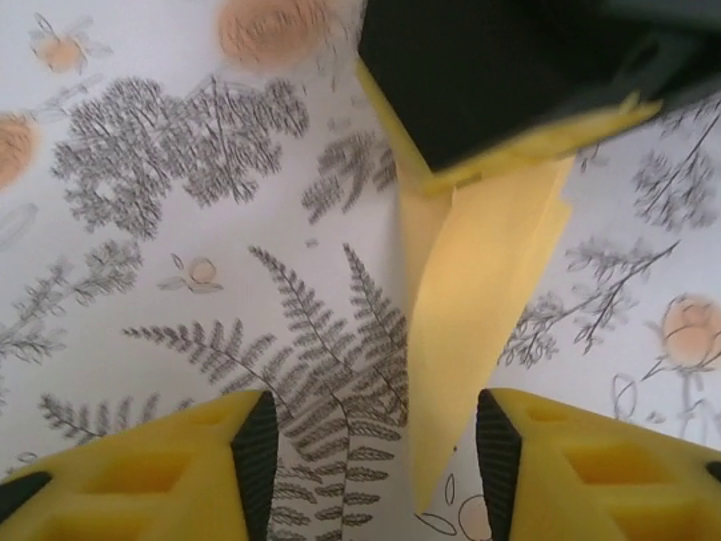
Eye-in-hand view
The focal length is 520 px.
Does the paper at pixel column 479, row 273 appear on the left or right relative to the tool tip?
Right

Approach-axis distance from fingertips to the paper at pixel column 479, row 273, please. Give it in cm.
~5.0 cm

